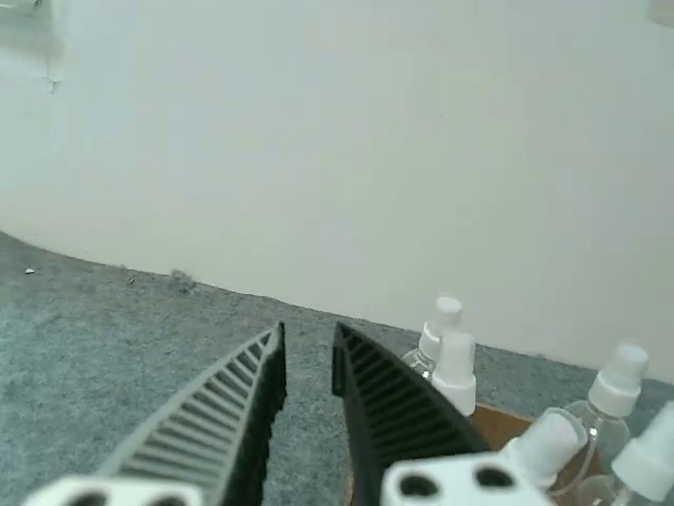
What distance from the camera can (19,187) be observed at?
47.2cm

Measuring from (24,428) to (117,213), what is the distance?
9.67 inches

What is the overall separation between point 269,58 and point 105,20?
5.38 inches

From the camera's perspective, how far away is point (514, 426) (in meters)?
0.343

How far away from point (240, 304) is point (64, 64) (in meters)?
0.259

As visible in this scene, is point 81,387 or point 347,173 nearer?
point 81,387

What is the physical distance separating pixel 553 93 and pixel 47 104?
1.480 feet

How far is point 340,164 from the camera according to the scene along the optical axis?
0.461 meters

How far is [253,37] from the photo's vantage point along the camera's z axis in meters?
0.407

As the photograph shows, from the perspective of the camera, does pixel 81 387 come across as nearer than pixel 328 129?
Yes

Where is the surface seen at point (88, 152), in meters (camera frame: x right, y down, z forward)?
(-0.234, -0.098, 0.454)

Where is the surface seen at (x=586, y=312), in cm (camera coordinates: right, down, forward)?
(26.0, 5.9, 49.4)

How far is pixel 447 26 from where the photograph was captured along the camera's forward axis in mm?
402

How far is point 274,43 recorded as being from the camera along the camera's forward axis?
0.411m

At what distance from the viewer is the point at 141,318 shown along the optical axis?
385 millimetres

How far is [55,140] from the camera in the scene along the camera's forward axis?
1.475 ft

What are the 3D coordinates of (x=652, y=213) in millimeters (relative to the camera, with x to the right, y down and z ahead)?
(293, -39, 440)

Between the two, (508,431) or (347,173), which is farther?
(347,173)

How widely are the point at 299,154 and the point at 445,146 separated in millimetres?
139

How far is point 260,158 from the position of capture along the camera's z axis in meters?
0.458

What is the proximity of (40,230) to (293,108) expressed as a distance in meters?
0.282
